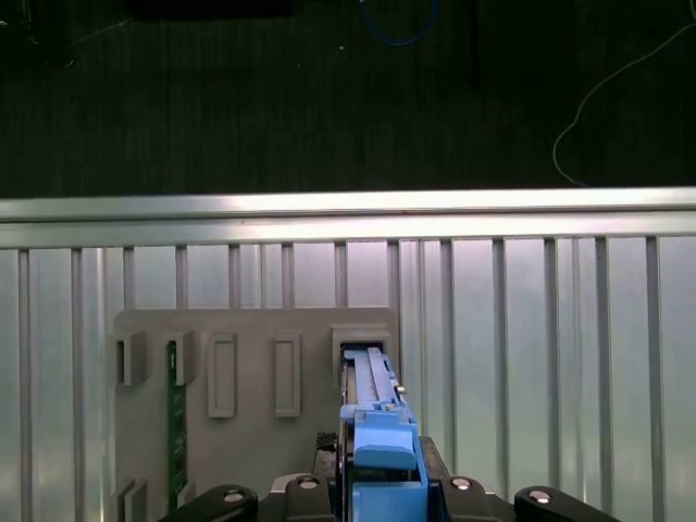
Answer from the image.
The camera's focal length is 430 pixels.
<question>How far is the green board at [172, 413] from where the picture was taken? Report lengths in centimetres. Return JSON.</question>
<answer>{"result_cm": 29.4}</answer>
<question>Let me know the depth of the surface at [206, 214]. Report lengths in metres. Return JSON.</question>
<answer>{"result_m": 0.319}</answer>
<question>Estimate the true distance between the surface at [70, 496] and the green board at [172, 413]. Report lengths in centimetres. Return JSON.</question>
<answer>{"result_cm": 11.3}</answer>
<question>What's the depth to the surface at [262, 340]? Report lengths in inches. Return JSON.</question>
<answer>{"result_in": 12.2}</answer>
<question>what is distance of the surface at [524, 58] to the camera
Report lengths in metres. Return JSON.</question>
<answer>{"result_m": 1.126}</answer>
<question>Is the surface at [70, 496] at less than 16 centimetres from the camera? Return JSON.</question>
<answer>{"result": false}</answer>
